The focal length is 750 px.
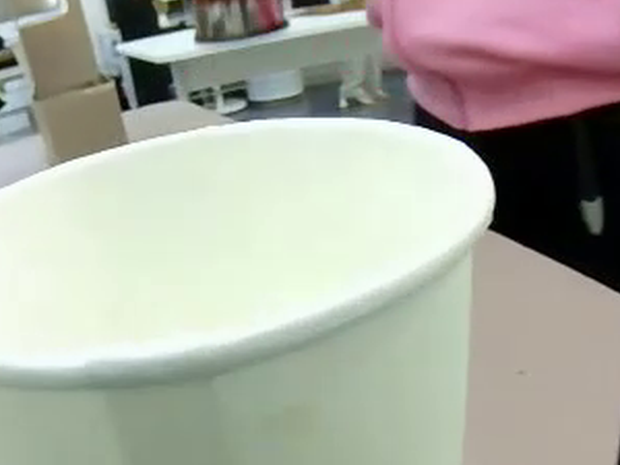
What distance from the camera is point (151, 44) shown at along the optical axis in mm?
2033

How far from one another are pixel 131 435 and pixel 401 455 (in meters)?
0.032

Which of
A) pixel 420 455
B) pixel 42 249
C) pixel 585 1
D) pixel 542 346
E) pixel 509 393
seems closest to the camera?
pixel 420 455

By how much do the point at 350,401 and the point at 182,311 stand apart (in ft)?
0.215

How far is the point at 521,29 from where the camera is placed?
0.494 meters

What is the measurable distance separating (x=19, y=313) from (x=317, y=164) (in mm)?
54

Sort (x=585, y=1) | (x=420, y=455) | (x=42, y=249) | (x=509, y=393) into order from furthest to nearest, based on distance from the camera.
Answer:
(x=585, y=1) > (x=509, y=393) > (x=42, y=249) > (x=420, y=455)

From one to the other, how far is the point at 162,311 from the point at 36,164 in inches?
32.35

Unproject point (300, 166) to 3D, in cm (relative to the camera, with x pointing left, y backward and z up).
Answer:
(0.1, -12.6, 1.1)

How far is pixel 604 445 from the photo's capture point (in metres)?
0.284

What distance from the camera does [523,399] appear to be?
0.322 metres

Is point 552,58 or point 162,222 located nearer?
point 162,222

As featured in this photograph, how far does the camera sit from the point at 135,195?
0.129m

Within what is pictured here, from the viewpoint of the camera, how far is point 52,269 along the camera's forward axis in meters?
0.121

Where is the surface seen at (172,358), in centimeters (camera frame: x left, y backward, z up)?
(1.2, -6.3, -1.1)

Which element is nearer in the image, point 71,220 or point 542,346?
point 71,220

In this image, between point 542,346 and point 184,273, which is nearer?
point 184,273

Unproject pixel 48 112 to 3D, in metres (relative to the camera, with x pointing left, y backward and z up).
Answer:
(0.273, -0.761, 0.132)

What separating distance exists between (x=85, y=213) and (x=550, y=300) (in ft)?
1.071

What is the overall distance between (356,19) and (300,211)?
1918 millimetres

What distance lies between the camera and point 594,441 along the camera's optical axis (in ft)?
0.943

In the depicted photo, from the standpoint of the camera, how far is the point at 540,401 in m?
0.318

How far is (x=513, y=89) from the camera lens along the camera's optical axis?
0.527 metres
